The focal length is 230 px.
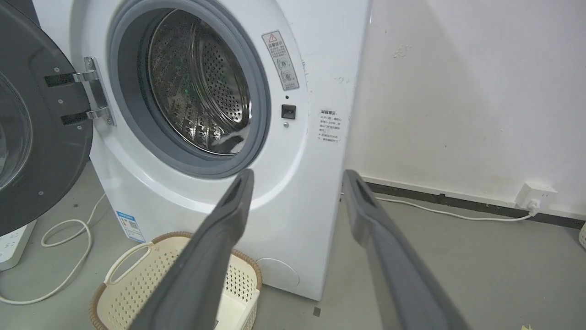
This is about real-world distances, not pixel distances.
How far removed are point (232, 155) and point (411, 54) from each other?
647mm

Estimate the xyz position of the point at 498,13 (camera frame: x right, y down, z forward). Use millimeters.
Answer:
(587, -423, 598)

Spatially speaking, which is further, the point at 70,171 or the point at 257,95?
the point at 70,171

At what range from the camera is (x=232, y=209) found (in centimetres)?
8.4

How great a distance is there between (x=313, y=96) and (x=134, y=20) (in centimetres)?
33.4

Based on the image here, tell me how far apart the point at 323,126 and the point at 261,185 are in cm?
18.3

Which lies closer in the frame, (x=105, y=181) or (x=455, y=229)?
(x=105, y=181)

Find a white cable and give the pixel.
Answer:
[90,241]

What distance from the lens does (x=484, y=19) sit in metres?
0.61

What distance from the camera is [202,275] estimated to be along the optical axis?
0.06 meters

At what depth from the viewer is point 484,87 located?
0.68m

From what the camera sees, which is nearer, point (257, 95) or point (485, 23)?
point (257, 95)

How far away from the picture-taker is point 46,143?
40.3cm

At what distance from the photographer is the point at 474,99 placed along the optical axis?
27.76 inches

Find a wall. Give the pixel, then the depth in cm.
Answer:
(457,91), 71.0 cm

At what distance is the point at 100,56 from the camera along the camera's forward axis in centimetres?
41.3

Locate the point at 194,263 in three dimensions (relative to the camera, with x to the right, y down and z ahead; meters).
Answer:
(-0.028, 0.029, 0.063)

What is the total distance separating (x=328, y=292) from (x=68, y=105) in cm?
71.2

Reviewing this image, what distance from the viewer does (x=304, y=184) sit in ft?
1.25
